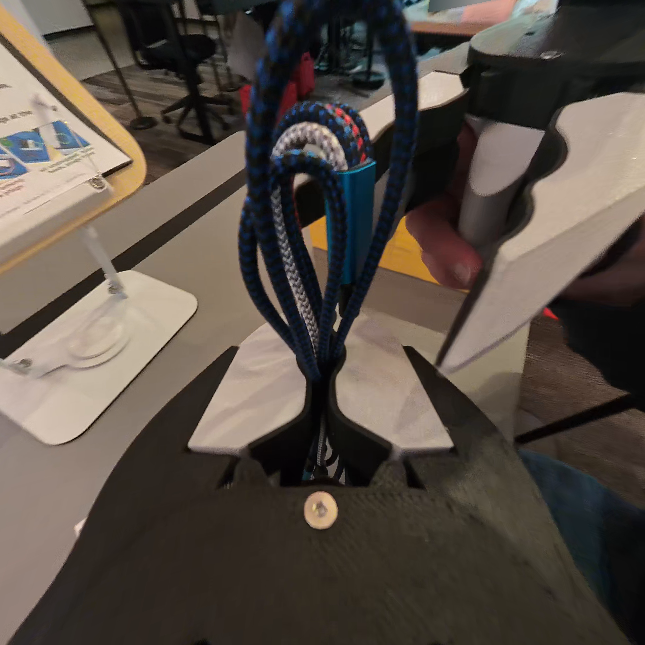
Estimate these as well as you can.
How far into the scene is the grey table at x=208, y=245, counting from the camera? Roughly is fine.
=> Maybe 47 centimeters.
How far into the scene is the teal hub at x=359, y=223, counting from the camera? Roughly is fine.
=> Maybe 7 centimeters.
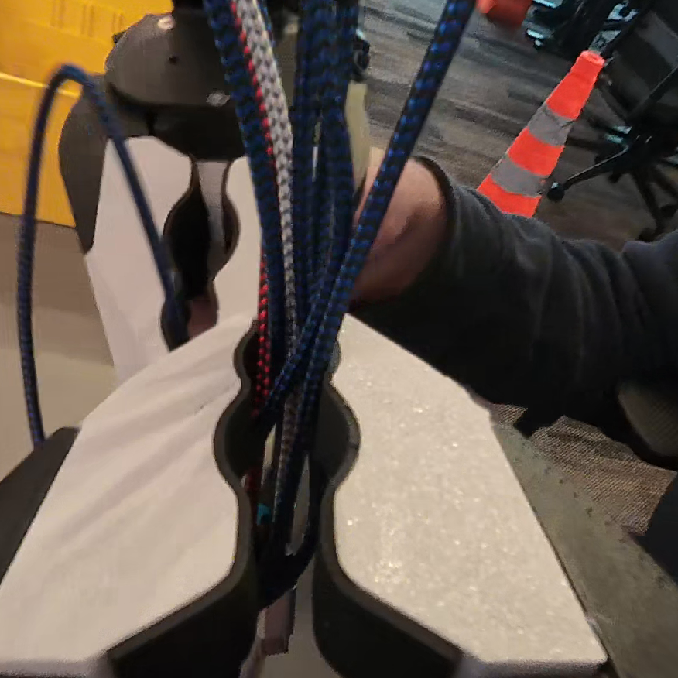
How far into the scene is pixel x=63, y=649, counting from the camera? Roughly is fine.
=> Maybe 6 centimeters.
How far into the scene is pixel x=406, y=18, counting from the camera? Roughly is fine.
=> Maybe 363 centimeters.
